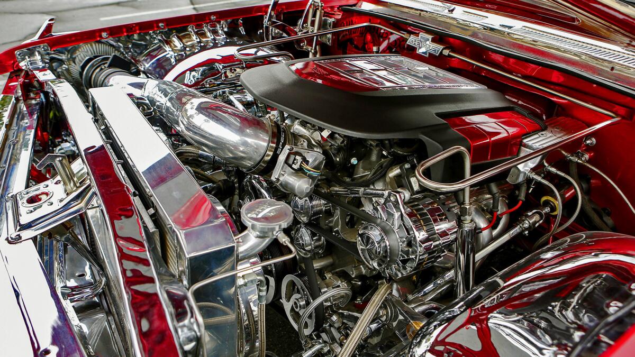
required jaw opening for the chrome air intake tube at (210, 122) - 97 millimeters
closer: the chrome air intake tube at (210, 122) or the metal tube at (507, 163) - The metal tube
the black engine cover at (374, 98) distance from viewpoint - 1077 millimeters
